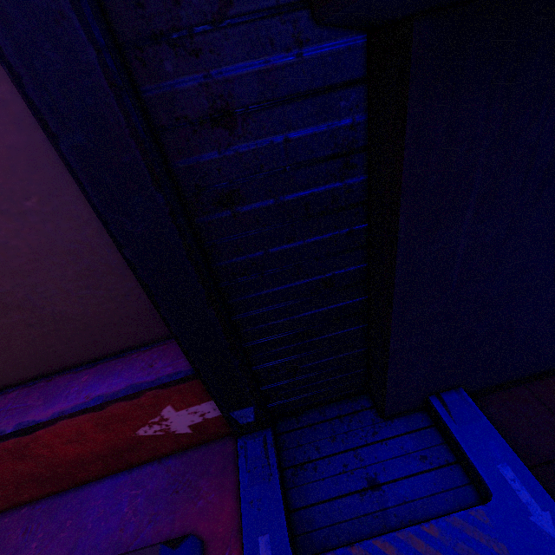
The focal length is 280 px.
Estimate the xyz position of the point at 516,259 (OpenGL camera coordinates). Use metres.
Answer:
(1.75, 0.13, -2.03)

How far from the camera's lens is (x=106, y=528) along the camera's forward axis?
2875mm

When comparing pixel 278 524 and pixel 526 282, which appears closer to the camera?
pixel 526 282

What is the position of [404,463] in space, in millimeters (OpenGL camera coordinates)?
(1266, -1854, -2766)

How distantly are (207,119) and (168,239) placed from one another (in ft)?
2.29

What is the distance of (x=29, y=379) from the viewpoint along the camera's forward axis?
9.68ft

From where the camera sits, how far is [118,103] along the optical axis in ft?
4.02

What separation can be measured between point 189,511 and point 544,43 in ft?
14.3

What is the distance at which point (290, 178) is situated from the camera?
176cm

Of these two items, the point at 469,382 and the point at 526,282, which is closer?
the point at 526,282

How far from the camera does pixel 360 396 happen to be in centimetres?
338

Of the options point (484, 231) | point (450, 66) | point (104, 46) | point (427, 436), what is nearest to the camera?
point (104, 46)

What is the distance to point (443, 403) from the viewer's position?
291 cm

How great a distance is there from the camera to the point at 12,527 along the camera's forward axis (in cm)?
305

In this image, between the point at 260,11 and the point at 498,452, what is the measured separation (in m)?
3.69

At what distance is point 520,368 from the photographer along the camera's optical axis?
9.86 ft

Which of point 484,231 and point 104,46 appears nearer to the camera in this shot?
point 104,46

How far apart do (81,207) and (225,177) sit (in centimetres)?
129

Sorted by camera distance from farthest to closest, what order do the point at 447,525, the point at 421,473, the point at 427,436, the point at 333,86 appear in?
the point at 427,436 > the point at 421,473 > the point at 447,525 > the point at 333,86

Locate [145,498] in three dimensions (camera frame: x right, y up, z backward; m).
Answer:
(-1.44, -2.41, -3.03)

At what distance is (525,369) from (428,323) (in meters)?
1.79

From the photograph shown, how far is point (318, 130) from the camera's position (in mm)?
1632

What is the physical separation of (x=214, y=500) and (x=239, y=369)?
5.34 feet
